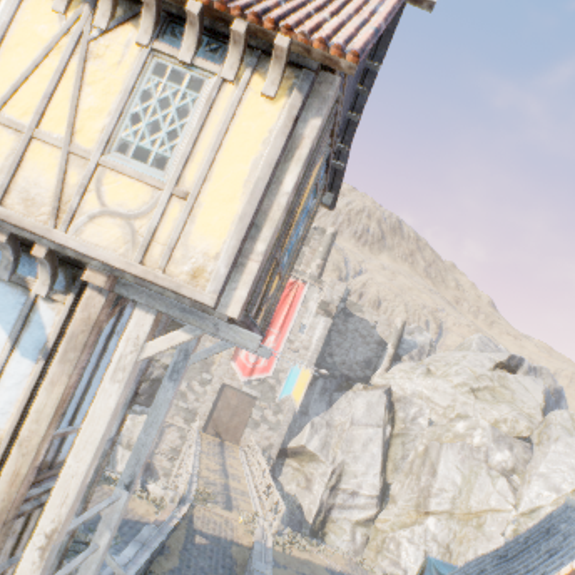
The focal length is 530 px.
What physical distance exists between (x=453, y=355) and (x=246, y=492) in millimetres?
25745

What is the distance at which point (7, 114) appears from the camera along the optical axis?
6.19 metres

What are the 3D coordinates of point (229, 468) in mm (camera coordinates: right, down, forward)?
(-3393, 10854, 31081)

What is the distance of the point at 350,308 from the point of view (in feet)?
149

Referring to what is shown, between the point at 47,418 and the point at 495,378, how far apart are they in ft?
140

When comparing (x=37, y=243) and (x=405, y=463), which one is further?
(x=405, y=463)

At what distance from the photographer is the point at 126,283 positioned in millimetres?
6267

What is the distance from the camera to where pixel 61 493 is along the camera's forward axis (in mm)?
5864

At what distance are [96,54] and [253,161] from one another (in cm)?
216

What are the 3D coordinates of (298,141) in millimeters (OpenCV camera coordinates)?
(132, -1620, 6179)

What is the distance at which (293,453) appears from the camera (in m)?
40.7

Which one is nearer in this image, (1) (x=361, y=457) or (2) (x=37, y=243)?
(2) (x=37, y=243)

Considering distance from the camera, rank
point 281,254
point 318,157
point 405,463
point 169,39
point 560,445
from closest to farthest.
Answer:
1. point 169,39
2. point 318,157
3. point 281,254
4. point 560,445
5. point 405,463

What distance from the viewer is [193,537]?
19.5m

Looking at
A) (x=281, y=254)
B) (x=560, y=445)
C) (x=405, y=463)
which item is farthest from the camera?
(x=405, y=463)

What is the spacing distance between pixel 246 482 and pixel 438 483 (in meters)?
14.2

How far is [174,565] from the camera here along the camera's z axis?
17348 millimetres

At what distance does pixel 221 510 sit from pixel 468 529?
59.9ft

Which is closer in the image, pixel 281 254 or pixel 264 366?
pixel 281 254

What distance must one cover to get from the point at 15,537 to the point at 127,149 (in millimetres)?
5498

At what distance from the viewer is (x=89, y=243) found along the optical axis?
5.93 meters

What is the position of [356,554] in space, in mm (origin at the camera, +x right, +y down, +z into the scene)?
(4847, 18609, 35661)

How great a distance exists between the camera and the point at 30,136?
6.11 m
